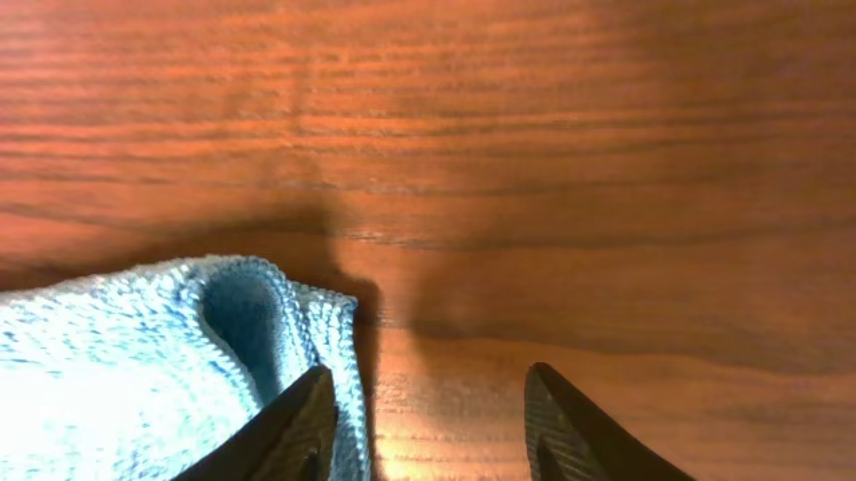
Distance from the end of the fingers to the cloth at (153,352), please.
About 0.082m.

